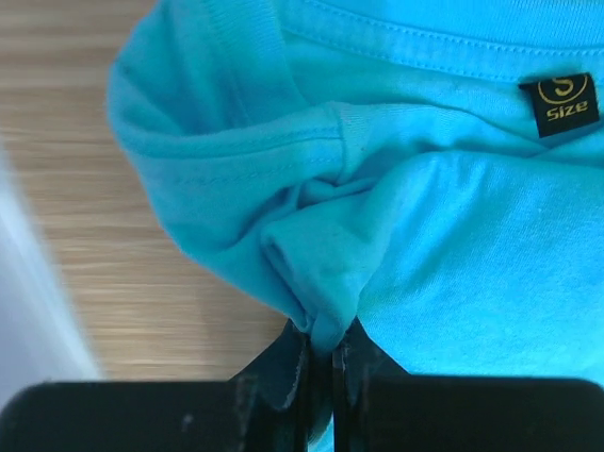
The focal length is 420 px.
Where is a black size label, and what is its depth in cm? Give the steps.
Location: (565, 101)
Edges: (534, 110), (595, 96)
Span in pixels = √((595 - 534)² + (110 - 96)²) = 63 px
True span ≈ 1.8 cm
Distance = focal length × true span / span in pixels = 420 × 1.8 / 63 = 12.0 cm
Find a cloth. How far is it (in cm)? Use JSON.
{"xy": [342, 154], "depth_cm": 12.8}
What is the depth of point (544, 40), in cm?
12.1
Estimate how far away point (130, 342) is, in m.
0.194
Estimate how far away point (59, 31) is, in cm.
12.5
